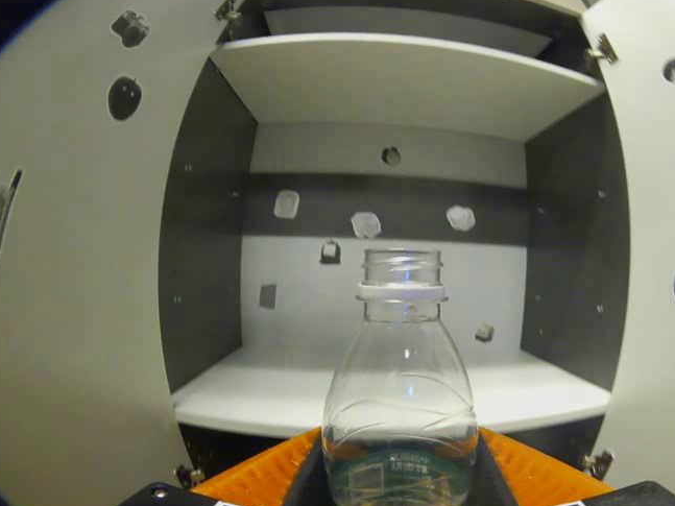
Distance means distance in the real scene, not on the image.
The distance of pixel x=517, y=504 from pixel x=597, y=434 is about 32.1cm.
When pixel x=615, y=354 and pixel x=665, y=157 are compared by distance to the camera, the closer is pixel x=665, y=157.
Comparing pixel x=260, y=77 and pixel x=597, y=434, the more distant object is pixel x=260, y=77.
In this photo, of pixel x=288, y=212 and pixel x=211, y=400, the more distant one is pixel x=288, y=212.
